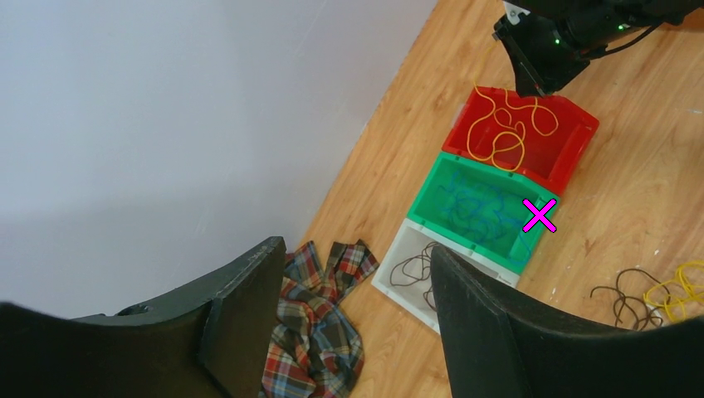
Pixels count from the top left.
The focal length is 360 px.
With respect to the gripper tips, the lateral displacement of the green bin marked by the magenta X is 24.6 cm to the right.
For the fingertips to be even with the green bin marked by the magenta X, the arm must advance 22.3 cm.
